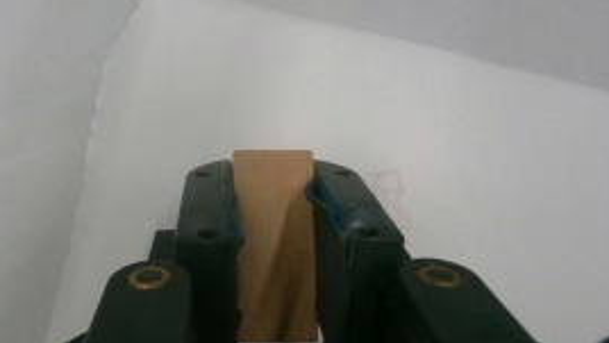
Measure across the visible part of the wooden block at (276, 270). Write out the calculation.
Physical size ≈ 3.9 cm
Endpoints: (273, 150), (278, 340)
Size in the image = √((278 − 273)² + (340 − 150)²) = 190 px
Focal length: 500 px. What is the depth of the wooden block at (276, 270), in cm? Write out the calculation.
Distance from the camera = focal length × physical size / size in the image = 500 × 3.9 / 190 = 10.3 cm
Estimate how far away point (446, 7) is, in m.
0.123
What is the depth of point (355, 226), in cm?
8.2
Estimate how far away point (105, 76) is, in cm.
12.4
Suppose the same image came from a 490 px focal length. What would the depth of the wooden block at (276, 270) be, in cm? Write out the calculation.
Distance from the camera = focal length × physical size / size in the image = 490 × 3.9 / 190 = 10.1 cm
